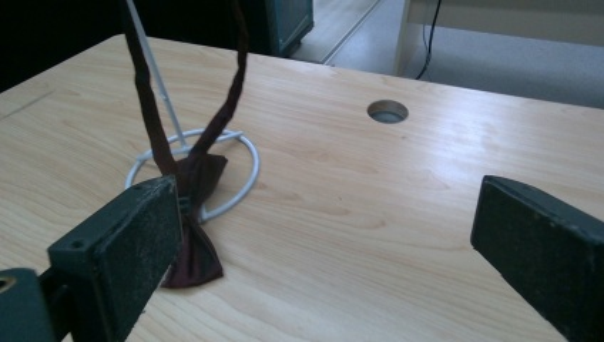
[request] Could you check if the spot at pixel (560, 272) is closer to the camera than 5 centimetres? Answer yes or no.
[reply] no
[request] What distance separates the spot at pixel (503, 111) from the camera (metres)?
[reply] About 0.36 metres.
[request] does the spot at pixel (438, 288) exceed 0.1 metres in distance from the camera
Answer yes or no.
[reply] yes
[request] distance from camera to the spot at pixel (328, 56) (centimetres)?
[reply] Roughly 198 centimetres from the viewpoint.
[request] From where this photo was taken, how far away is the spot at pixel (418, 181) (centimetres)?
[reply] Estimated at 30 centimetres.
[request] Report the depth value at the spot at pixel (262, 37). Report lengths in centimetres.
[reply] About 169 centimetres.
